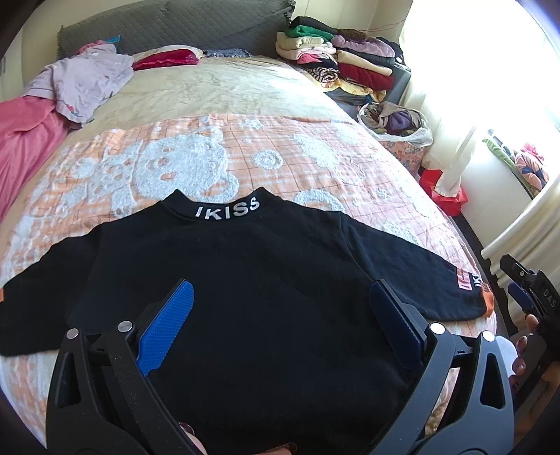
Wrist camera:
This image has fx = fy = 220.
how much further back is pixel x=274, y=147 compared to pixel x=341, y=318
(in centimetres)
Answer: Approximately 22.6 centimeters
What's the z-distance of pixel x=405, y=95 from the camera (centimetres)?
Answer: Approximately 134.6 centimeters
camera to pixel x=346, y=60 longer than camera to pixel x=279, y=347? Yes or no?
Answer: Yes
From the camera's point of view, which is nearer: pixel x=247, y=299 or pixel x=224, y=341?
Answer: Pixel x=224, y=341
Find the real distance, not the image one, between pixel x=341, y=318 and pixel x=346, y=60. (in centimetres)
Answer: Approximately 168.9 centimeters
